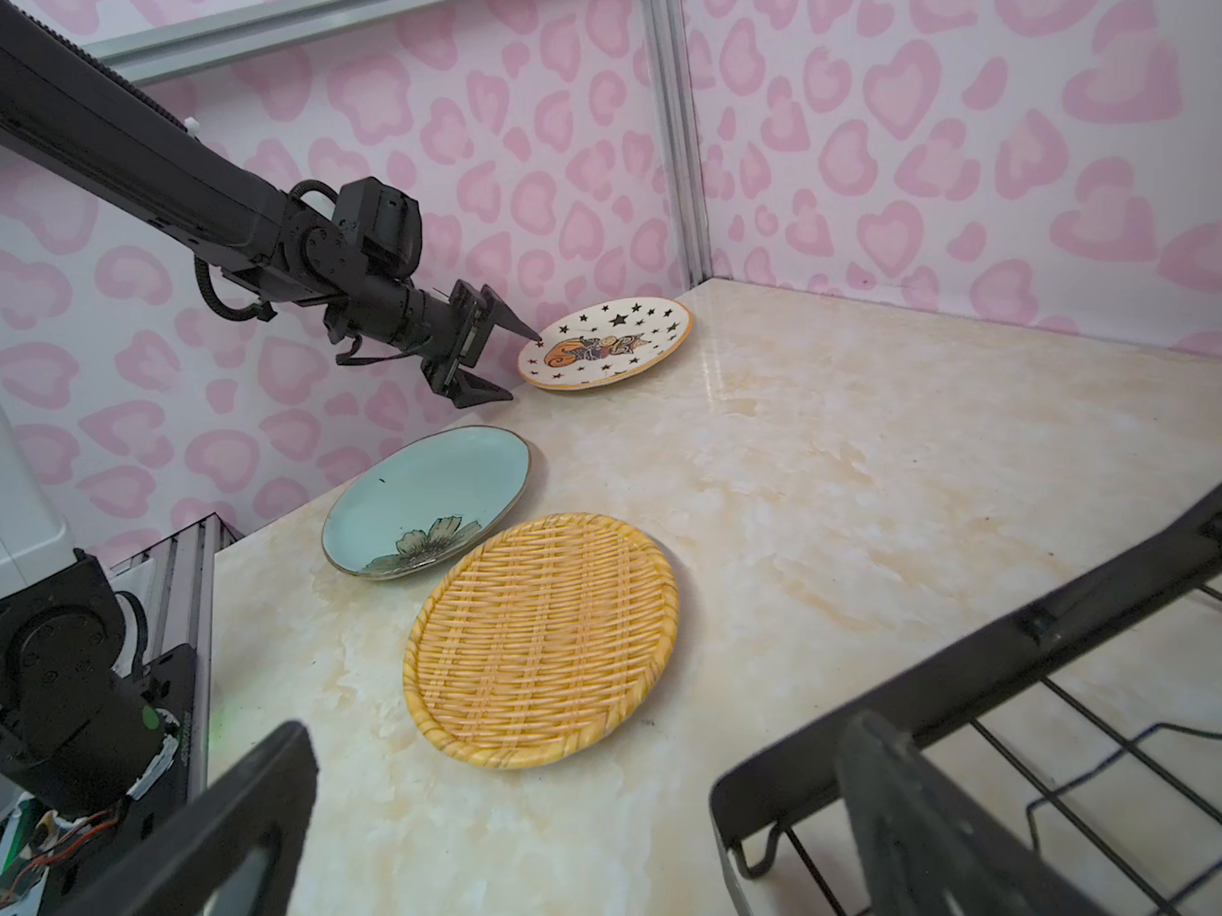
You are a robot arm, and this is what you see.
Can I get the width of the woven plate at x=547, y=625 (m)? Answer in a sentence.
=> The true width of the woven plate at x=547, y=625 is 0.172 m.
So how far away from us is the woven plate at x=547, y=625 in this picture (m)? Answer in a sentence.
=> The scene depth at the woven plate at x=547, y=625 is 0.352 m.
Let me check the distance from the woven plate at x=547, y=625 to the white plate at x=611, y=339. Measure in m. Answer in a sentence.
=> The woven plate at x=547, y=625 and the white plate at x=611, y=339 are 0.412 m apart.
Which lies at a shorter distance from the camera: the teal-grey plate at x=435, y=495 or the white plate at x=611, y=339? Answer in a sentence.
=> Looking at the teal-grey plate at x=435, y=495 and the white plate at x=611, y=339, what sits nearer the lens is the teal-grey plate.
